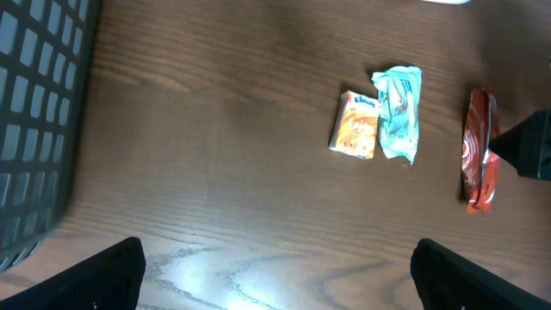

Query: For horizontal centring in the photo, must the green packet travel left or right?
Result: Left.
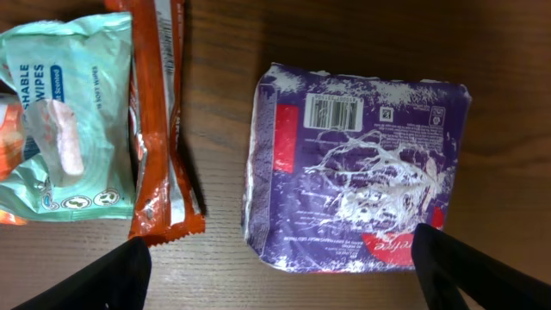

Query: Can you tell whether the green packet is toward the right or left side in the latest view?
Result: Left.
